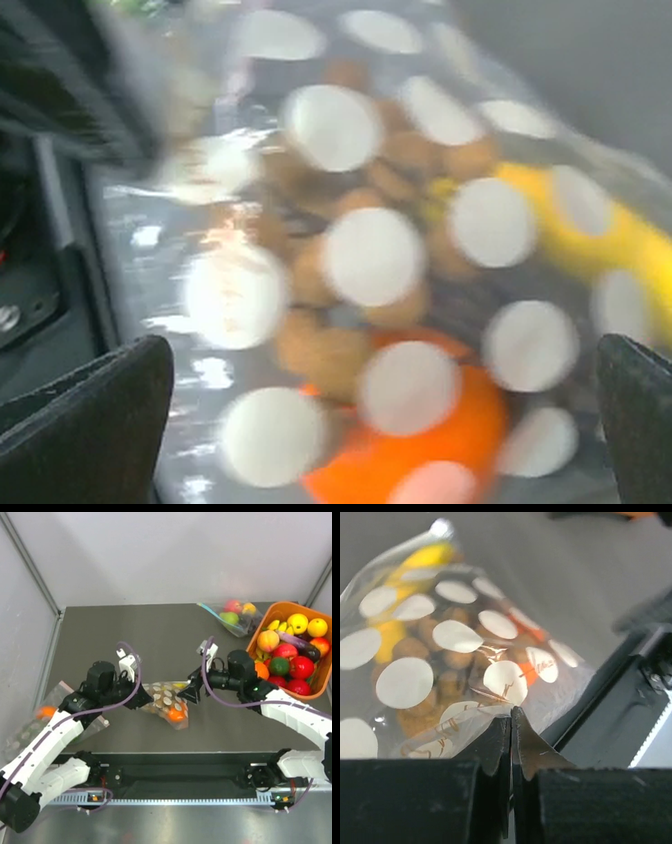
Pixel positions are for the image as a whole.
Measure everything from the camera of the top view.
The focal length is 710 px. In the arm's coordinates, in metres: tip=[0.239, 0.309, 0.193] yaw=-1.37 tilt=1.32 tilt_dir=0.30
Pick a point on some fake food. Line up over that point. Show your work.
Fake food: at (401, 466)
Going straight down, the gripper lands at: (463, 418)
Offset right in the picture ≈ -0.018 m
Offset up in the picture ≈ -0.014 m
Picture right, in the arm's axes = (cos(yaw), sin(yaw)) = (cos(-1.37), sin(-1.37)) = (0.199, -0.980)
Picture up, in the arm's axes = (-sin(yaw), cos(yaw)) = (0.980, 0.199)
Move = offset right × picture right + offset up × picture up = -0.018 × (0.199, -0.980) + (-0.014) × (0.980, 0.199) = (-0.017, 0.015) m
Target = tip + move = (0.239, 0.309) + (-0.017, 0.015) = (0.222, 0.324) m
Distance to move = √((-0.017)² + 0.015²) = 0.023 m
Lined up already (within 0.02 m)? 0.023 ≥ 0.02, so no
